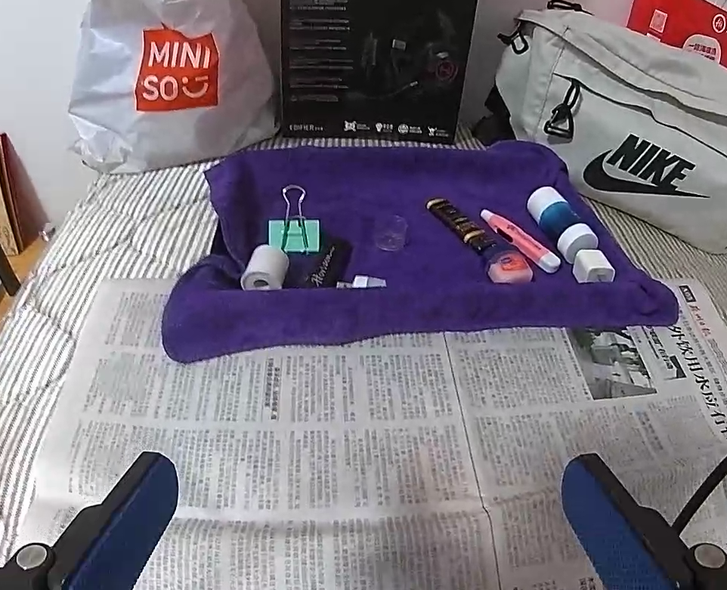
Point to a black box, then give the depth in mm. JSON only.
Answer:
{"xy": [377, 48], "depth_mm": 461}

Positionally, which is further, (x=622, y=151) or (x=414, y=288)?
(x=622, y=151)

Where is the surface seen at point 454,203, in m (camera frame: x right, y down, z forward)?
(0.088, -0.089, 0.440)

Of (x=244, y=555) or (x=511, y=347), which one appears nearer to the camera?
(x=244, y=555)

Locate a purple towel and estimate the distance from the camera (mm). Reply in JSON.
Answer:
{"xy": [438, 314], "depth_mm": 313}

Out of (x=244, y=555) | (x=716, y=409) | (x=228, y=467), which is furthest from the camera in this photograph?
(x=716, y=409)

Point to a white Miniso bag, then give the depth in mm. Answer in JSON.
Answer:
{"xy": [165, 48], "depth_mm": 377}

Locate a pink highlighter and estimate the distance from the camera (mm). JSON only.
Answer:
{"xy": [516, 239], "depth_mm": 389}

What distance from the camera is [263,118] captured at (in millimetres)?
508

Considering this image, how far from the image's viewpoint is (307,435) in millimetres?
262

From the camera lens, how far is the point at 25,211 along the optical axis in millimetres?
662

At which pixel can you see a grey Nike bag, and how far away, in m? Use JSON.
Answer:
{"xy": [650, 140], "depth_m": 0.401}

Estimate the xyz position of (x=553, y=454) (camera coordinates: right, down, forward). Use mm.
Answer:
(117, 96, 255)

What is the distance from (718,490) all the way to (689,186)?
12.72 inches

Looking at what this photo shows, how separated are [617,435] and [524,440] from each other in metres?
0.069

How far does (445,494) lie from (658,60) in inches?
19.33

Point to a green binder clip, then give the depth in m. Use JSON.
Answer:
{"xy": [294, 232], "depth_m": 0.371}

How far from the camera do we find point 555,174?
0.441 meters

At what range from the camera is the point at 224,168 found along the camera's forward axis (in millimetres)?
414

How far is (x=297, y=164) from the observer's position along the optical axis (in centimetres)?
44.1

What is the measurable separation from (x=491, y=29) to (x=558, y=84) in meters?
0.157

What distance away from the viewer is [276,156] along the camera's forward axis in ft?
1.436

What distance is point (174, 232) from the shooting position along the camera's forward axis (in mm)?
401
